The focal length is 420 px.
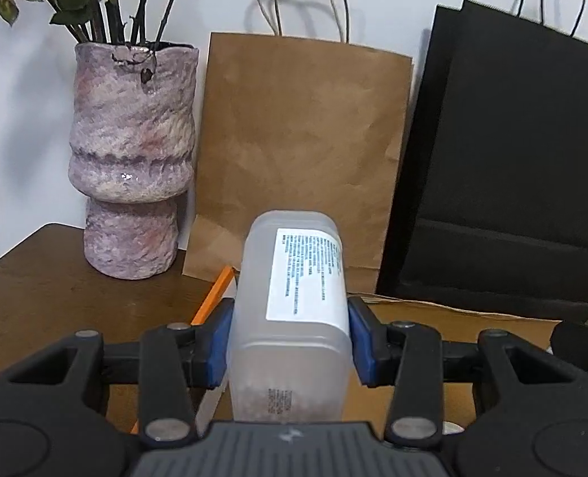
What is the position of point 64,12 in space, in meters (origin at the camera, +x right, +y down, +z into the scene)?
(-0.212, -0.202, 0.302)

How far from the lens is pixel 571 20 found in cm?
36.5

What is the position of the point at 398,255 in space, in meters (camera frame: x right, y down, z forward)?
(0.101, 0.017, 0.401)

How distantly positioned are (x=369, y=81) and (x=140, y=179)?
23.2 centimetres

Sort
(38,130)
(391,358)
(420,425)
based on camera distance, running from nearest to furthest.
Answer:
1. (420,425)
2. (391,358)
3. (38,130)

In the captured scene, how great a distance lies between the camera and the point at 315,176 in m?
0.401

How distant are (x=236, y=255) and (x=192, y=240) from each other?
0.053m

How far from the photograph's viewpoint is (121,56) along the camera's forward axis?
12.27 inches

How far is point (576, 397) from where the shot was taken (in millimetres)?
62

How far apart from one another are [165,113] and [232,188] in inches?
4.20

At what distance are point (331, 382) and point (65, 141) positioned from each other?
1.644 feet

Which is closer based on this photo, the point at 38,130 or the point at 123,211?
the point at 123,211

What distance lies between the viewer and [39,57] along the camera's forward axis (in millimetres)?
438

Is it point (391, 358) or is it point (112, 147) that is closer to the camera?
point (391, 358)

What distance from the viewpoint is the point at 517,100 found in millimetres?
315

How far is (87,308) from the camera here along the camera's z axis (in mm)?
368

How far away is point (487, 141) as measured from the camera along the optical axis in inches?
13.08

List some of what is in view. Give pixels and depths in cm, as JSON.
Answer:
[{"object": "frosted white bottle", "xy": [289, 318], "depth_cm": 12.7}, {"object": "brown paper bag", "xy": [299, 143], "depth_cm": 39.5}]
